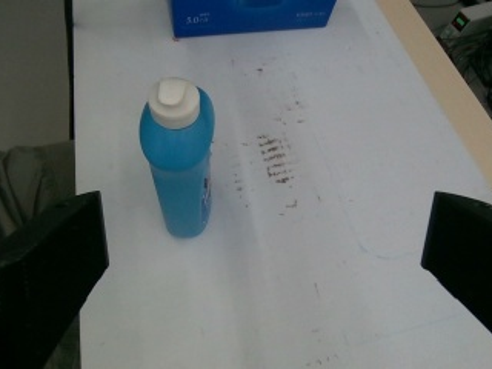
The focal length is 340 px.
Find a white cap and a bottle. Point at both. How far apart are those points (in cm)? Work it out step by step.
White cap: pixel (172, 99), depth ~ 20.0 cm
Bottle: pixel (176, 134), depth ~ 21.9 cm
Gap across the image ~ 1.9 cm
Depth gap = 21.9 - 20.0 = 1.9 cm
Straight-line distance = sqrt(gap across the image**2 + depth gap**2) = sqrt(1.9**2 + 1.9**2) = 2.7 cm
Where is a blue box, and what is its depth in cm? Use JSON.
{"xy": [203, 17], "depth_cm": 47.8}
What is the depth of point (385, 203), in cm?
40.4
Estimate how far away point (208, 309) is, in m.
0.335
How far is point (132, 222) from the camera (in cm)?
36.9
